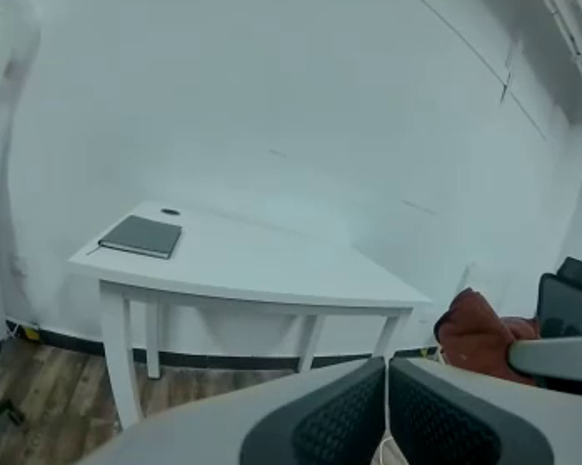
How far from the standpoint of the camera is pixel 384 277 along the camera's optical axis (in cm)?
90.2

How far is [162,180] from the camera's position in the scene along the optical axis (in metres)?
1.073

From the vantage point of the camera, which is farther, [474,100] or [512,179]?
[512,179]

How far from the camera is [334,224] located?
1301mm

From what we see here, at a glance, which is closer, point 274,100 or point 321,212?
point 274,100

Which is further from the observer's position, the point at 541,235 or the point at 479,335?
the point at 541,235

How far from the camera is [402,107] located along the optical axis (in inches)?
48.28

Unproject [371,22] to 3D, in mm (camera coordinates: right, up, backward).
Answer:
(321, 1110, -1071)

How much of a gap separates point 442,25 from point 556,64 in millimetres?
1896

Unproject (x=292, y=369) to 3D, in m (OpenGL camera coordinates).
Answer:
(-0.029, -0.784, -1.391)

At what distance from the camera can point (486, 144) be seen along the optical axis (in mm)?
1427

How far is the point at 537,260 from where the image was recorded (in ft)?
6.637

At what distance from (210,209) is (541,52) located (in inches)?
122.92

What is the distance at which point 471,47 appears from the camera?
1210 millimetres

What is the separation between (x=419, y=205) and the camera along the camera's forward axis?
1405 mm

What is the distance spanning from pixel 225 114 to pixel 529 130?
245.3cm

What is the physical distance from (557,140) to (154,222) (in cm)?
354.6
